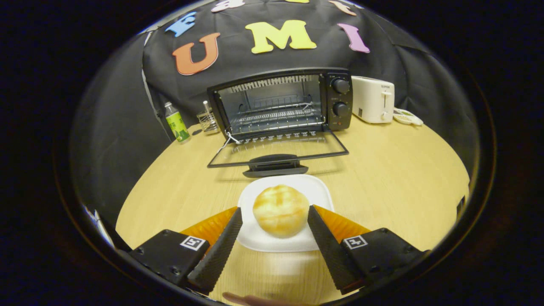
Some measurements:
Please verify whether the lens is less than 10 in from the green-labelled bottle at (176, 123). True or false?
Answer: false
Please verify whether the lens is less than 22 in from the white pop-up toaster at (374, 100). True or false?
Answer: true
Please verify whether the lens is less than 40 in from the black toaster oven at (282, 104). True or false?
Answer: true
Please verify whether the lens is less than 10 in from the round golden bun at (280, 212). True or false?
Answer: true
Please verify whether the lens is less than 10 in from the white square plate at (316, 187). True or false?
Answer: true
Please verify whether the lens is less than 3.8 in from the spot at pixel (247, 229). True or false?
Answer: false
